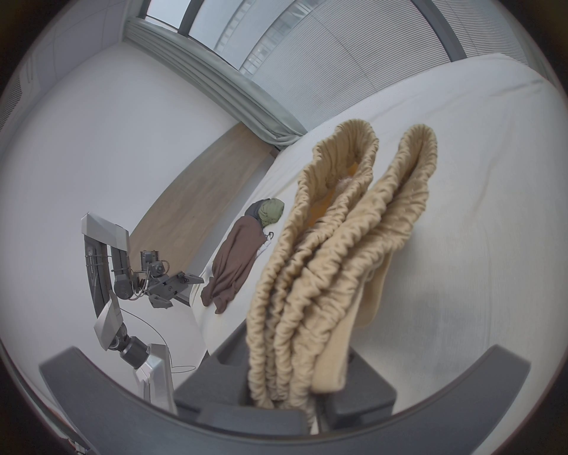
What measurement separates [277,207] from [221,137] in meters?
0.96

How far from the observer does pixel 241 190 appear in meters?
1.11

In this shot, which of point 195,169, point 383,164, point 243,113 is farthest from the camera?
point 243,113

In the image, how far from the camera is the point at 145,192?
0.76 meters

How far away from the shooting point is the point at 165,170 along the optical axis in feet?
2.78

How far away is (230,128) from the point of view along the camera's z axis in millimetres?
1154

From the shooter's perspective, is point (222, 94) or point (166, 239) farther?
point (222, 94)

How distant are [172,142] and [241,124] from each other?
60.1 cm

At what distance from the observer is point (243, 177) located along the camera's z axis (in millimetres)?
1127

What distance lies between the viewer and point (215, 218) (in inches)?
38.41

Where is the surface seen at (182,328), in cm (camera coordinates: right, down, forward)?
(-70.3, 69.9, 82.6)

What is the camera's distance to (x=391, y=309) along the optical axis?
14.9 centimetres

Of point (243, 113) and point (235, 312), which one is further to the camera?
point (243, 113)

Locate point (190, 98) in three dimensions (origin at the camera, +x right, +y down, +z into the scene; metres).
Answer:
(-0.814, -1.140, 0.959)

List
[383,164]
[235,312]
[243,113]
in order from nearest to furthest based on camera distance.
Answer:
[383,164] → [235,312] → [243,113]

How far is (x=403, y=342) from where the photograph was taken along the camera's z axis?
11.5cm

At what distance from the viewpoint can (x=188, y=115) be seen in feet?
3.12

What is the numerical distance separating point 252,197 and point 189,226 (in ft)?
1.46

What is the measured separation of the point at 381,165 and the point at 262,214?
42.6cm

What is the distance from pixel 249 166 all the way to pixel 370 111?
92.4 cm

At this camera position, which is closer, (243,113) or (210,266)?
(210,266)

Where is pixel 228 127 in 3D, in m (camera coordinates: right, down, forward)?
(-0.477, -0.879, 1.145)

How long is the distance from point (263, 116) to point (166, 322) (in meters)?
1.69
